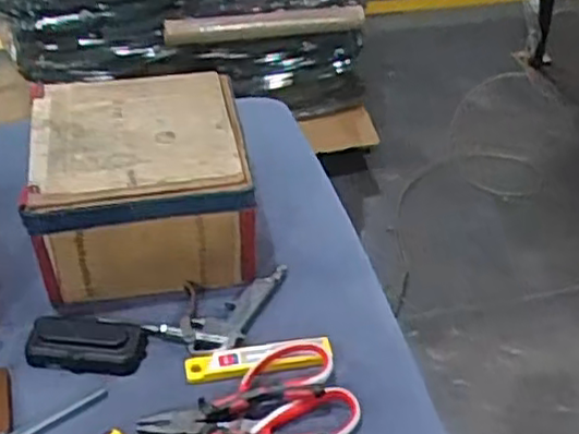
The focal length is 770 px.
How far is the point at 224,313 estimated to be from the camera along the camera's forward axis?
0.755m

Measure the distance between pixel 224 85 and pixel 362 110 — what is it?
58.91 inches

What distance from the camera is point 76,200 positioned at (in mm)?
705

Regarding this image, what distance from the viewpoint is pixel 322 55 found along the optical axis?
207.1cm

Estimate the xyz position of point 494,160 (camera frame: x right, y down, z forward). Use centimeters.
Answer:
(58.0, -15.9, 220.4)

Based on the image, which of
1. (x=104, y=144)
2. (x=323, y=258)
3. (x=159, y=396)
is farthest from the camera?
(x=323, y=258)

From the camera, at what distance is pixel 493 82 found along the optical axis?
88.57 inches

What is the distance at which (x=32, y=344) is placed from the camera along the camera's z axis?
0.712 meters

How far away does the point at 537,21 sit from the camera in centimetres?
205.9

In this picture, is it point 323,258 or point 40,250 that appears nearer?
point 40,250

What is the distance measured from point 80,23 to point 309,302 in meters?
1.418

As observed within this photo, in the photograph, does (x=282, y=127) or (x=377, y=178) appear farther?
(x=377, y=178)

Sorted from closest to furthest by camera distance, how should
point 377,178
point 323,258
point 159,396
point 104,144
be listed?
point 159,396, point 104,144, point 323,258, point 377,178

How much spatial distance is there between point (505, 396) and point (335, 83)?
3.184 feet

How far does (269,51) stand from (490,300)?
2.751 ft

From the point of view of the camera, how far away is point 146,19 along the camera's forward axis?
193.2 cm

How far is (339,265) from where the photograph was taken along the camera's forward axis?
0.867m

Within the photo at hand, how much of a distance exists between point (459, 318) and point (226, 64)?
909 millimetres

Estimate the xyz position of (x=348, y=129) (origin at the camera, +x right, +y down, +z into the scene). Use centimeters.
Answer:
(17.5, -26.1, 230.3)

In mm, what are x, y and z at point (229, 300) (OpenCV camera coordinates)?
(-60, 83, 773)

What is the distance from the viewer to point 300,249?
0.857 meters

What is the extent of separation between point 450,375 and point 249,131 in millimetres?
898

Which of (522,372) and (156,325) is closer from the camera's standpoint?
(156,325)
